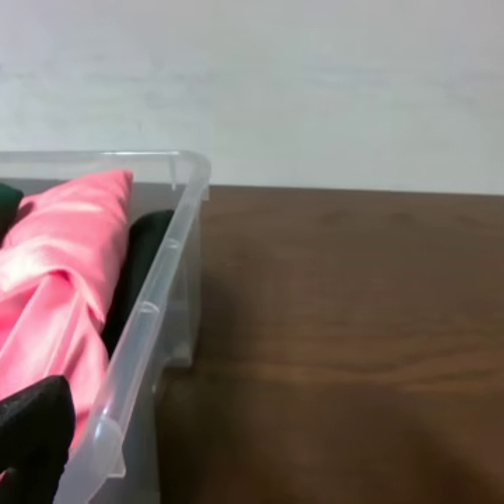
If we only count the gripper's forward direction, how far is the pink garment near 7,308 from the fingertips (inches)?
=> approximately 3.2 inches
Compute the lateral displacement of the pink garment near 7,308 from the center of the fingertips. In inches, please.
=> 4.6 inches left
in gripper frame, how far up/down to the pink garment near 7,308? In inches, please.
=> 1.0 inches down
